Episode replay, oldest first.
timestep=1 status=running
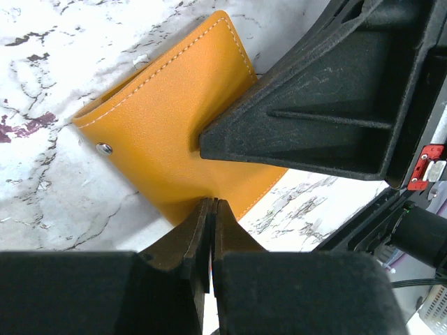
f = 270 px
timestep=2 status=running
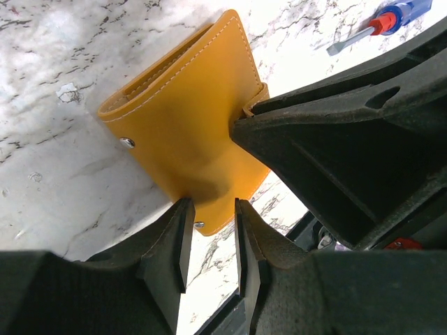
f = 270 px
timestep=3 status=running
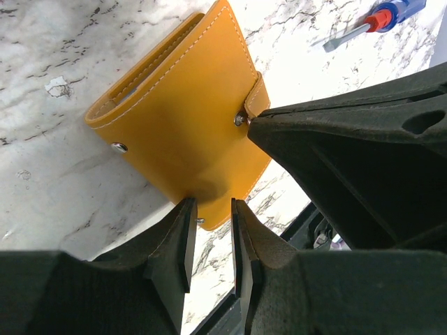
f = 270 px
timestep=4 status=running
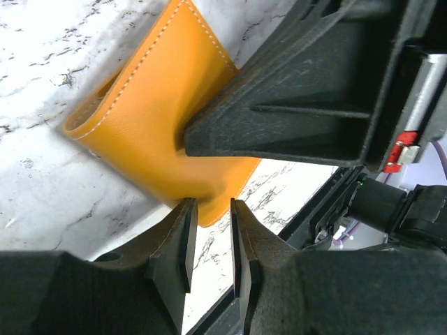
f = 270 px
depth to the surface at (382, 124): 11.1cm
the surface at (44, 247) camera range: 11.8cm
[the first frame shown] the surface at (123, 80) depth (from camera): 11.7cm
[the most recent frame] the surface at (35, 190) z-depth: 10.7cm
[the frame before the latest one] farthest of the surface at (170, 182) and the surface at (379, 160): the surface at (170, 182)
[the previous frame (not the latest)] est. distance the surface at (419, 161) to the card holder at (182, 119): 8.8cm
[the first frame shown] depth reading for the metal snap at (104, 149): 11.5cm
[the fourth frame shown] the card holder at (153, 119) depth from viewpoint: 11.5cm
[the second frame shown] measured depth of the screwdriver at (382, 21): 22.5cm
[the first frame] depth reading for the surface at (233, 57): 12.8cm
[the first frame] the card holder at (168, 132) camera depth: 12.4cm
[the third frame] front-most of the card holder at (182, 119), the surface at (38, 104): the surface at (38, 104)
